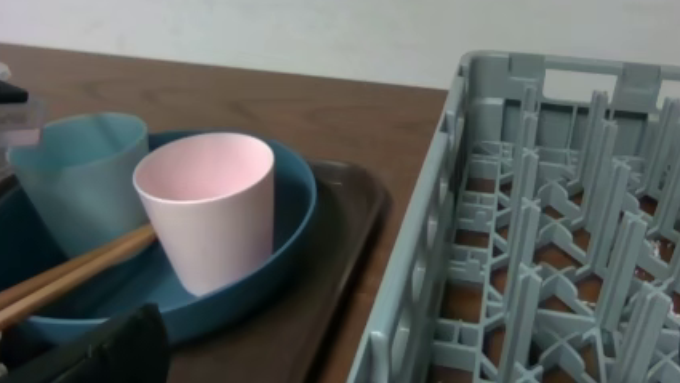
If a tool sweeps the pale-pink cup @ x=205, y=177 leftward in the camera image, does the pale-pink cup @ x=205, y=177 get closer to the light-blue cup @ x=74, y=172?
[A] no [B] yes
B
Suppose the image is cut in two down the middle and only the right piece is saved. Is the part of the brown tray @ x=237, y=372 in the saved piece?
[A] yes [B] no
B
To crop away whatever lies beyond the pale-pink cup @ x=205, y=177, on the side opposite the light-blue cup @ x=74, y=172, which edge of the image would you trim, right or left?
[A] left [B] right
B
If the two vertical halves of the frame changed places, would the part of the brown tray @ x=237, y=372 be found to the left of the centre line?
[A] no [B] yes
A
